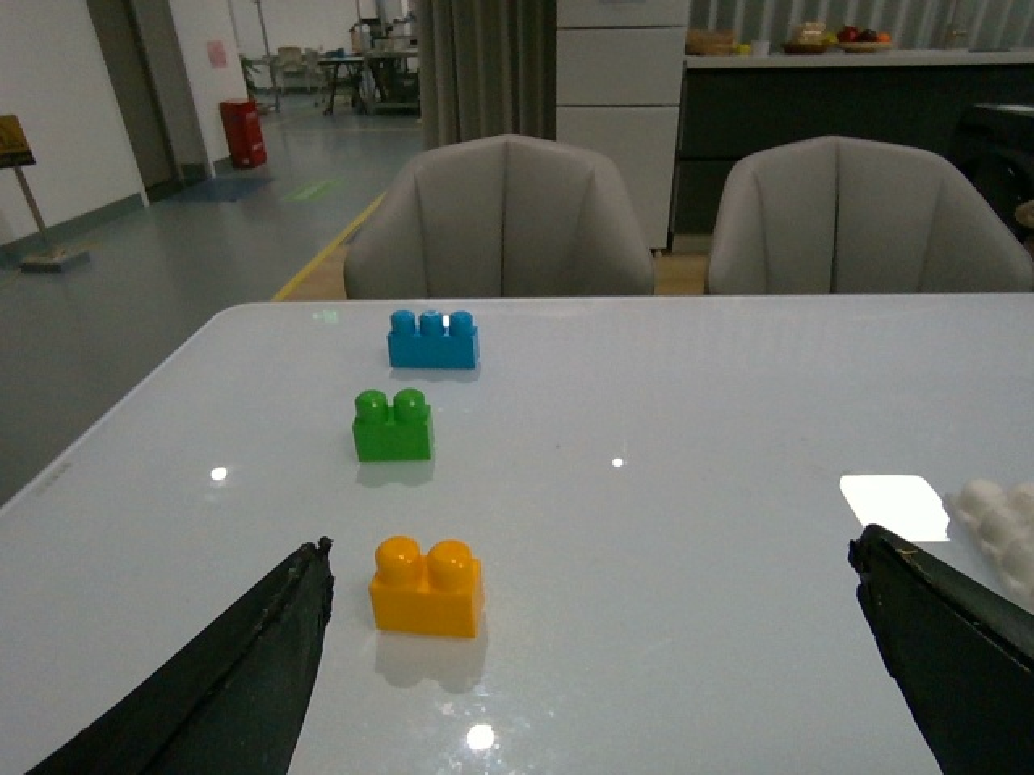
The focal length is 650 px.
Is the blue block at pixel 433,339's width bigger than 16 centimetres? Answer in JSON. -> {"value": false}
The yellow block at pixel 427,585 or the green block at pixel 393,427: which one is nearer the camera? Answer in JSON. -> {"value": "yellow block"}
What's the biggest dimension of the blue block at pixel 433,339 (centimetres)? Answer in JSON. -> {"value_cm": 10}
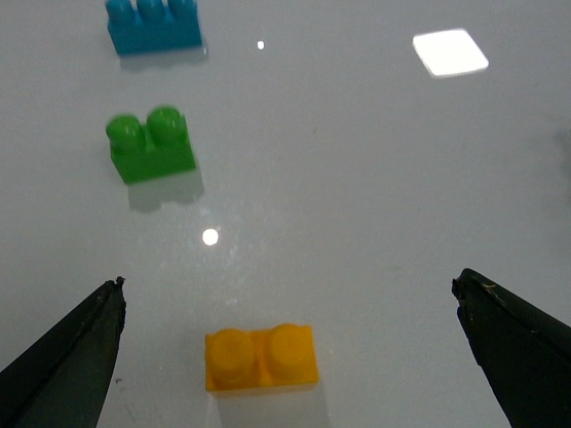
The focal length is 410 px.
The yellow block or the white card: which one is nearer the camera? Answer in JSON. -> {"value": "yellow block"}
